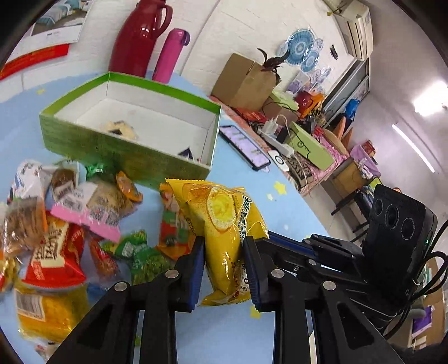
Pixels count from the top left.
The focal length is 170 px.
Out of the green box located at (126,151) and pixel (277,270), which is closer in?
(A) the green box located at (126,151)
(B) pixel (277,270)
B
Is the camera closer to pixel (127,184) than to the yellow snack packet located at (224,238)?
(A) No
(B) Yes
A
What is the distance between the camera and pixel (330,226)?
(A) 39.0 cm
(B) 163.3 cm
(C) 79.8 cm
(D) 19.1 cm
B
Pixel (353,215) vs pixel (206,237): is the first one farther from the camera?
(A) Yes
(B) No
A
